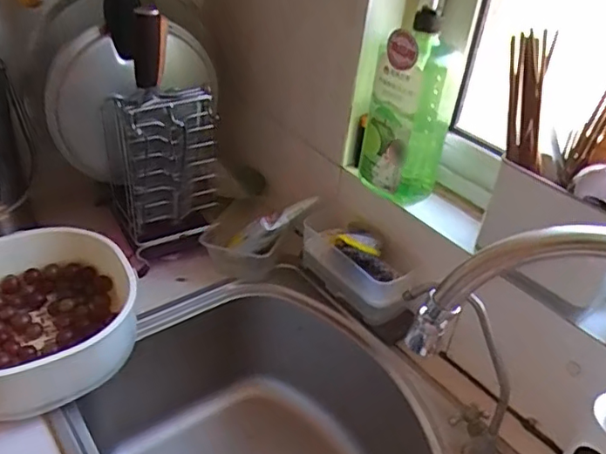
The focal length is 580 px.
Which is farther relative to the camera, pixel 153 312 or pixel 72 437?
pixel 153 312

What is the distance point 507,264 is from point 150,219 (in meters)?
0.579

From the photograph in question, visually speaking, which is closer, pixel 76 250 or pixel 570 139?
pixel 570 139

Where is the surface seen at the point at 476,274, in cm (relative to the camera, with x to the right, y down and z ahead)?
(12.1, 3.3, 40.6)

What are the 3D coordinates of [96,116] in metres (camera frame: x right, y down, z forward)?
(-0.317, -0.170, 0.878)

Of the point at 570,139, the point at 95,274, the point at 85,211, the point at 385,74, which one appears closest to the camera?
the point at 570,139

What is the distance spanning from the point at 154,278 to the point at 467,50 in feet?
1.767

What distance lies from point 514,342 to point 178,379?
48.1 cm

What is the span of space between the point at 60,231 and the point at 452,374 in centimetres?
56.6

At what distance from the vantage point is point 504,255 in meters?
0.392

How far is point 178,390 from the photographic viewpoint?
2.884ft

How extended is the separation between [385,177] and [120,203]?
0.465 meters

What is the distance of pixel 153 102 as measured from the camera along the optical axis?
2.419 ft

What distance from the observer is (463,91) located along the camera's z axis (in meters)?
0.771

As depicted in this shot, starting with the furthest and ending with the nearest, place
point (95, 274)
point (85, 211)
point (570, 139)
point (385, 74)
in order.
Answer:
1. point (85, 211)
2. point (95, 274)
3. point (385, 74)
4. point (570, 139)

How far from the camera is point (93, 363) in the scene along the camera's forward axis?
641 mm

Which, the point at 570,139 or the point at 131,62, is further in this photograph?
the point at 131,62

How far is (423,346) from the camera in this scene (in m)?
0.447

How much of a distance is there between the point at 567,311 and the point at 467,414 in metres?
0.155

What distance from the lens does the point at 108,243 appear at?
0.791 meters

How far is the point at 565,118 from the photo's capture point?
592 mm

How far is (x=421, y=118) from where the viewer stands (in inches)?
27.79

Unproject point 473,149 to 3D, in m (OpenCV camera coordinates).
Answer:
(0.242, -0.110, 0.827)
